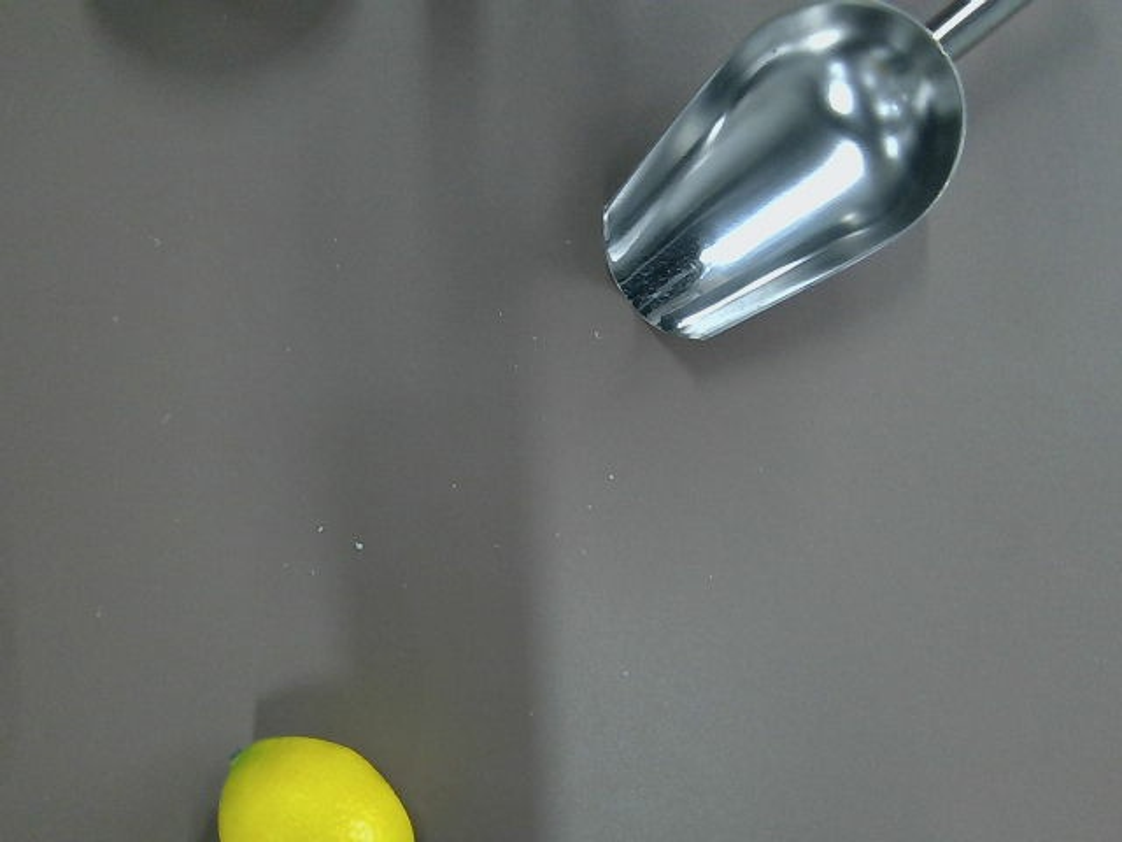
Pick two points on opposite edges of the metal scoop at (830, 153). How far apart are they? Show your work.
True span ~ 9.7 cm
Edge pixels: (729, 60), (908, 226)
Span in the image = sqrt((908 - 729)**2 + (226 - 60)**2) = 244 px
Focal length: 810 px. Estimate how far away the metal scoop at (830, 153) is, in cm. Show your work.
Distance = focal length * true span / span in the image = 810 * 9.7 / 244 = 32.2 cm
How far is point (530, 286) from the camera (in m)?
0.359
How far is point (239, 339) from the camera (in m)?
0.371
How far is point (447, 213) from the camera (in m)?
0.362
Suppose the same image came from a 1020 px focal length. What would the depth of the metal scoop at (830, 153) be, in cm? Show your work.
Distance = focal length * true span / span in the image = 1020 * 9.7 / 244 = 40.5 cm
